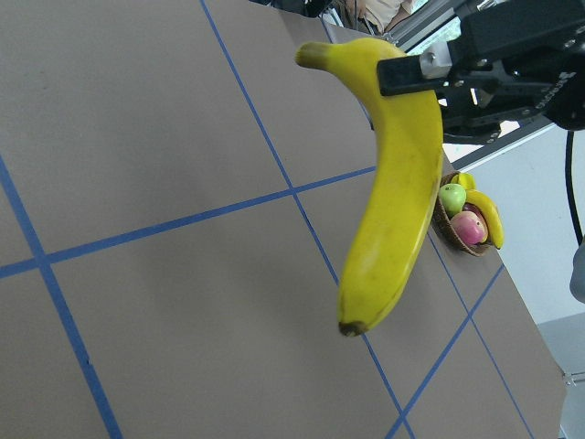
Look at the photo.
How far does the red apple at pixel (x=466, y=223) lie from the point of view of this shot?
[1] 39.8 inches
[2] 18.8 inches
[1]
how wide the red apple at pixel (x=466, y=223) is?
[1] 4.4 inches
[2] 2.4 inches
[2]
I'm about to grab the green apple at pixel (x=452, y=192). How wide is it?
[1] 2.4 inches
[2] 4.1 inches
[1]
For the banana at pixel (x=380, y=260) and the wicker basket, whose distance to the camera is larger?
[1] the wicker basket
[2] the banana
[1]
